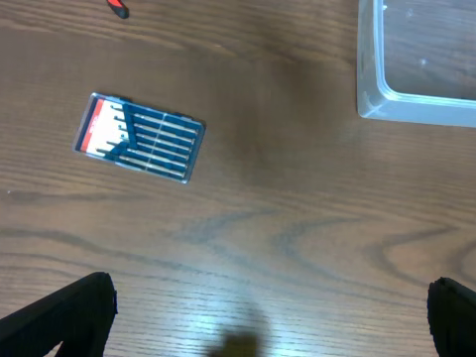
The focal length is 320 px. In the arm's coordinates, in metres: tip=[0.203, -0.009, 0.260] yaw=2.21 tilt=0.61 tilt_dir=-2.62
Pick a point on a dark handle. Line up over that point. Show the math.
Dark handle: pixel (122, 15)
Where the gripper would land: (252, 244)
Gap right in the image ≈ -0.159 m
Gap up in the image ≈ 0.268 m
Image right, in the arm's axes = (cos(yaw), sin(yaw)) = (cos(2.21), sin(2.21)) = (-0.597, 0.803)
Image up, in the arm's axes = (-sin(yaw), cos(yaw)) = (-0.803, -0.597)
Move = gap right × image right + gap up × image up = -0.159 × (-0.597, 0.803) + 0.268 × (-0.803, -0.597) = (-0.120, -0.288) m
Target = tip + move = (0.203, -0.009) + (-0.120, -0.288) = (0.083, -0.297) m
Distance to move = √((-0.120)² + (-0.288)²) = 0.312 m
Already lined up (within 0.02 m)? 0.312 ≥ 0.02, so no
